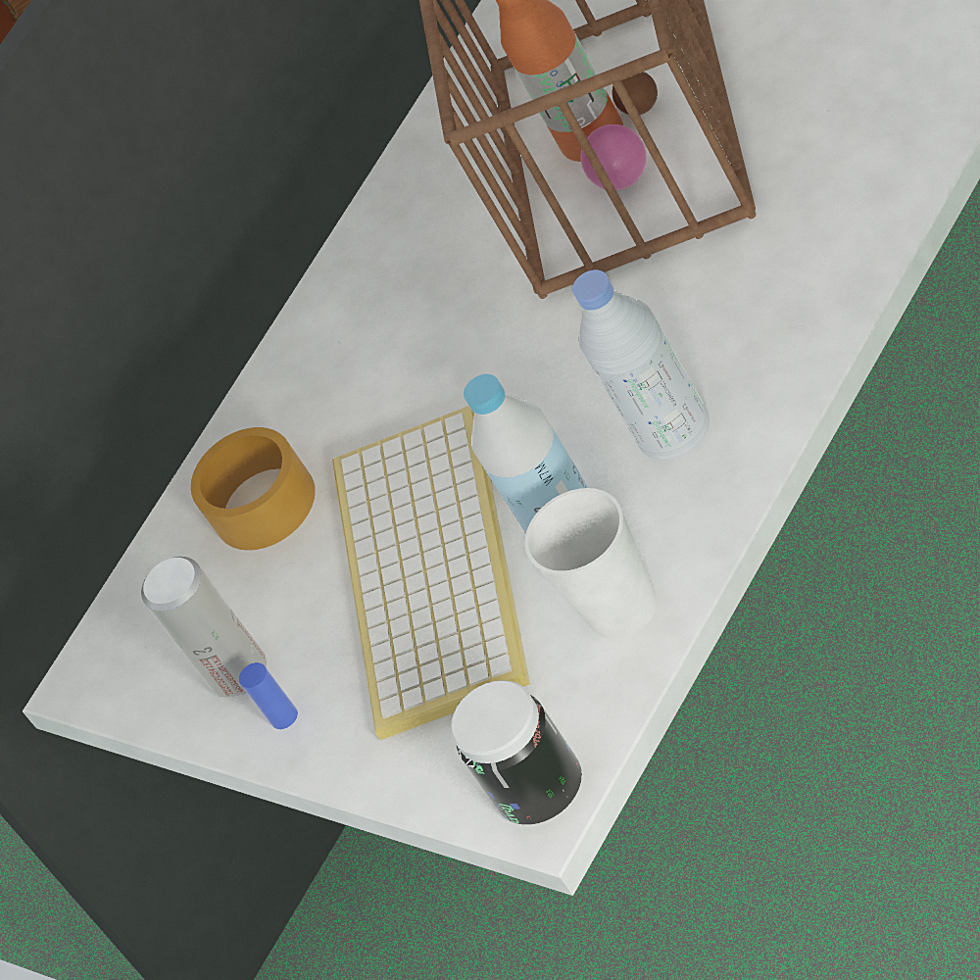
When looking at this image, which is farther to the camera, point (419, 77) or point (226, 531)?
point (419, 77)

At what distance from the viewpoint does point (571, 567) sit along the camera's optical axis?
10.588 feet

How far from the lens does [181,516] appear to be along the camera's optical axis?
3.493 metres

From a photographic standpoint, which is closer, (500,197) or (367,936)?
(500,197)

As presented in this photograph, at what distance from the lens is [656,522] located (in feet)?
10.770

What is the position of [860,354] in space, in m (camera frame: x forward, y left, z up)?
(3.312, -0.300, 0.110)

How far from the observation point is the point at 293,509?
11.223ft

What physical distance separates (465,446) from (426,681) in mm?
237

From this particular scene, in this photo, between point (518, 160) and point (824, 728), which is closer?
point (518, 160)

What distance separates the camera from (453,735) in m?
3.095

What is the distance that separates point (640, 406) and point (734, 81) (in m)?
0.416

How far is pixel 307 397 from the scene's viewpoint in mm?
3522

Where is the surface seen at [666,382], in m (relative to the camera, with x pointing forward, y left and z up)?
(3.259, -0.141, 0.086)

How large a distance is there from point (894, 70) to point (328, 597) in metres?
0.664

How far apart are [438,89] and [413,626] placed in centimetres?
44.7

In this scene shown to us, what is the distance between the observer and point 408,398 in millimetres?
3474

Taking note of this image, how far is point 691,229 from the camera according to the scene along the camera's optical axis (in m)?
3.446
